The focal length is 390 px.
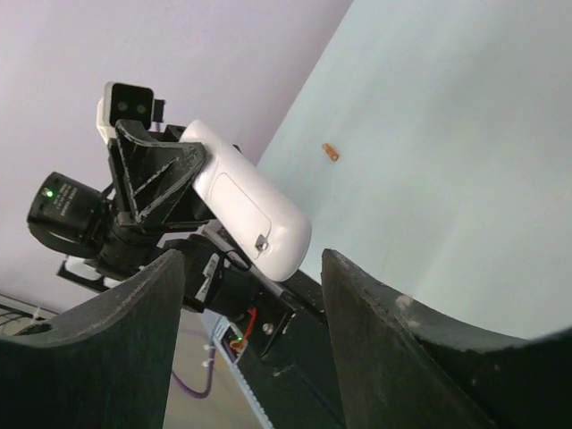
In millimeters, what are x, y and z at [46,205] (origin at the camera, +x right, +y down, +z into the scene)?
(-218, -8, 332)

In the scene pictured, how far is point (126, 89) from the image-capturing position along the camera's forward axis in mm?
342

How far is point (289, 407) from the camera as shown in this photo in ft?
1.29

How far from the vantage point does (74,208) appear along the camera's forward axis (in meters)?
0.34

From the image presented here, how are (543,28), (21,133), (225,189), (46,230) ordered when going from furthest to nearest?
(21,133)
(543,28)
(46,230)
(225,189)

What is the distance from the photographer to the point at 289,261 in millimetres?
210

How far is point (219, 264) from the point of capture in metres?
0.48

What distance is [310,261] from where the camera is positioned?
19.30 inches

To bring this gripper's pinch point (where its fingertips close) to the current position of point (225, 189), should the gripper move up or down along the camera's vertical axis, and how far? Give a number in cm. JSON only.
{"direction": "up", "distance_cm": 3.3}

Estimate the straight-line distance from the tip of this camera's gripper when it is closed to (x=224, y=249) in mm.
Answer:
368

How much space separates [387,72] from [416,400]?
55.2 centimetres

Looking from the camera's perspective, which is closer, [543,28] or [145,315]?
[145,315]

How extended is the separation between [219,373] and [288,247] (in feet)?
1.26

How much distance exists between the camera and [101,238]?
36.0 centimetres

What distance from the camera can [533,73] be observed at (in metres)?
0.37

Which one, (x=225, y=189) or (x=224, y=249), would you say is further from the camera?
(x=224, y=249)

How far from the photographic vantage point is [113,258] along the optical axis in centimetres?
36.7

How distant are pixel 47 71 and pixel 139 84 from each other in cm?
15.5

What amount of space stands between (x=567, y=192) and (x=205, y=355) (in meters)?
0.48

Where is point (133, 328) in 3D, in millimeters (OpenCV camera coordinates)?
(-34, 25, 83)

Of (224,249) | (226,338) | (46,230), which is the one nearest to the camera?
(46,230)

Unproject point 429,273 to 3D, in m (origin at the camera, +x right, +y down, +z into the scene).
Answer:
(0.126, 0.052, 0.352)

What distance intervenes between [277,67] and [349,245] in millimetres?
522

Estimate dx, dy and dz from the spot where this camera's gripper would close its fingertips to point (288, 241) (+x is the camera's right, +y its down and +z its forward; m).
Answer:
(0.014, -0.003, 0.059)

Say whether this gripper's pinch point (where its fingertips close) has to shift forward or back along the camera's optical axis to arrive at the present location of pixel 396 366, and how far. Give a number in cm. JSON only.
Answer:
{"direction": "back", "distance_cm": 7.4}

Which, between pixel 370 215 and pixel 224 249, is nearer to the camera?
pixel 370 215

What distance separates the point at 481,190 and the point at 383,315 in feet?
1.01
